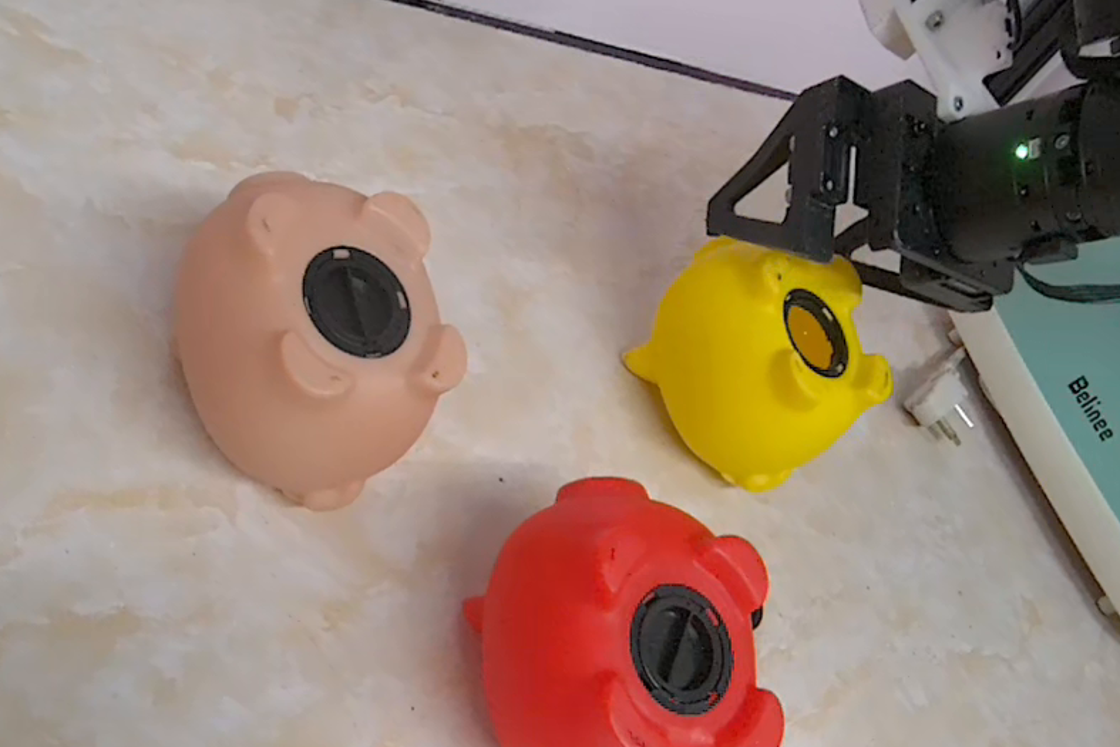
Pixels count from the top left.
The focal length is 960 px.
Q: Hey, how wide's the yellow piggy bank at (754, 359) (meters)? Digits only.
A: 0.115
Q: What's the camera depth reading for the yellow piggy bank at (754, 359) (meters)? Digits only.
A: 0.461
